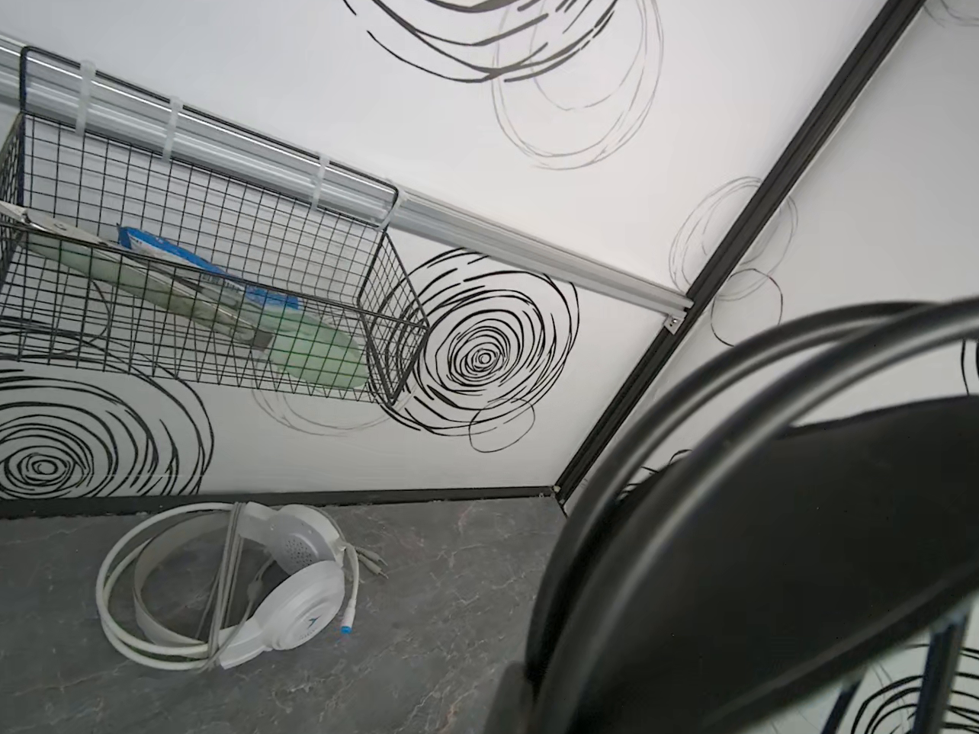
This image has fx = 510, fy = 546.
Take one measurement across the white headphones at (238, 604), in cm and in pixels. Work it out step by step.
True size: about 16.0 cm
Edge pixels: (238, 504), (238, 663)
Apparent size = 663 - 504 = 159 px
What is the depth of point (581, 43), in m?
0.520
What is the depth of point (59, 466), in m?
0.559
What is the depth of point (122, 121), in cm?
37.3
